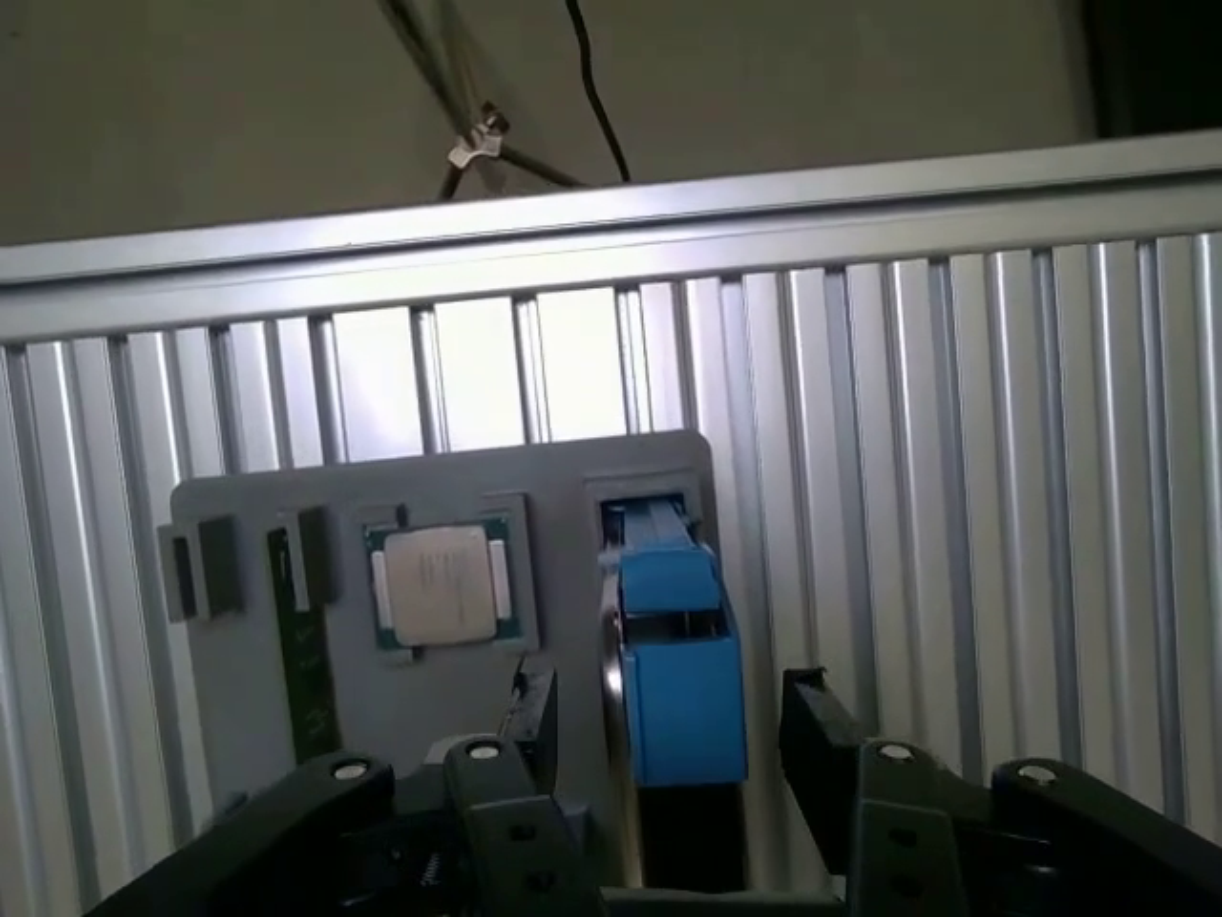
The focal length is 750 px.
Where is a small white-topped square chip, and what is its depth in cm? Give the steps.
Pixel: (440, 597)
Endpoints: (431, 527), (443, 643)
Span in the image = √((443 − 431)² + (643 − 527)²) = 117 px
True span ≈ 4.3 cm
Distance = focal length × true span / span in the image = 750 × 4.3 / 117 = 27.6 cm
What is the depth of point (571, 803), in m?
0.29
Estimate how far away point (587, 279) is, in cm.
28.4
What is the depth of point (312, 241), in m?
0.28
